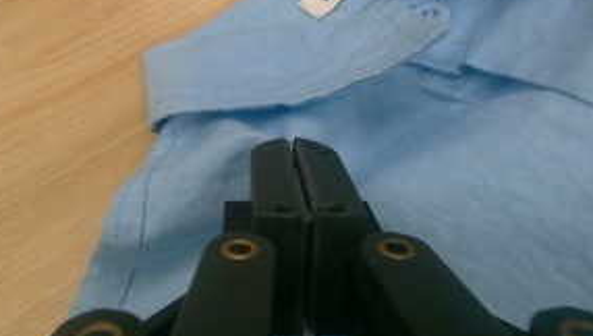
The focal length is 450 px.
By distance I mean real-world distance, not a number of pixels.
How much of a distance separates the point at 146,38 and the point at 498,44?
0.374 feet

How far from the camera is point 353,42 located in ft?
0.468

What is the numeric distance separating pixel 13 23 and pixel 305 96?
0.120 m

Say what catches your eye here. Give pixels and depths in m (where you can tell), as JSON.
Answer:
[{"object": "collar", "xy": [291, 71], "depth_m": 0.138}, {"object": "blue cloth", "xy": [469, 175]}]

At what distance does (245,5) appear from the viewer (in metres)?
0.160

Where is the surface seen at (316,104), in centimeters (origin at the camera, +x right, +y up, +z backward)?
(0.5, 1.8, -13.1)

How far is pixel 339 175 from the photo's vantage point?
91 mm

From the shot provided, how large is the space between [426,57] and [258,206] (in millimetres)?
83

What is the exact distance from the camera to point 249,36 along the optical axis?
14.7cm

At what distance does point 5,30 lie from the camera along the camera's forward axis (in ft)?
0.512

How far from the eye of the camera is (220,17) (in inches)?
6.21

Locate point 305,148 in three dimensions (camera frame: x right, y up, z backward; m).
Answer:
(0.002, 0.005, -0.102)

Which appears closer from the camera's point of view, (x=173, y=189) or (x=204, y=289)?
(x=204, y=289)

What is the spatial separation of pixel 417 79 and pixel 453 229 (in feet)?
0.167

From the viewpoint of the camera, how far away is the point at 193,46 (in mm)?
142

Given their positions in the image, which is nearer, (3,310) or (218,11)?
(3,310)

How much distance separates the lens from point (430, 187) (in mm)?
106

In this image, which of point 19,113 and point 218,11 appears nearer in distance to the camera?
point 19,113
